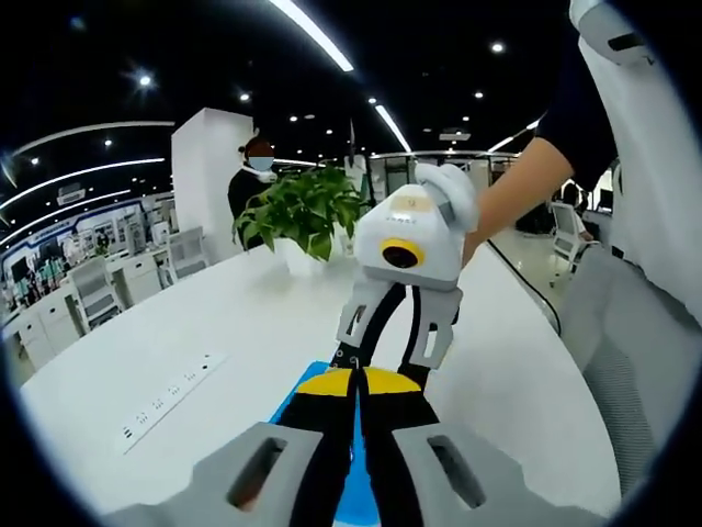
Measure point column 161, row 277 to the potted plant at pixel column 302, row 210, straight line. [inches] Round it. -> Looks like 95in.
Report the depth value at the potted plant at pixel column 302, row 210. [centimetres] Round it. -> The camera is 59cm from the potted plant at pixel column 302, row 210.
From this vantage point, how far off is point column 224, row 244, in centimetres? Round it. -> It's roughly 280cm from the lens.
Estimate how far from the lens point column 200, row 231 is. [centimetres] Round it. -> Approximately 211cm.
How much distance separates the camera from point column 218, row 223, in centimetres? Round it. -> 271cm or so.
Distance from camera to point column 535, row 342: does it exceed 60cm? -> nope
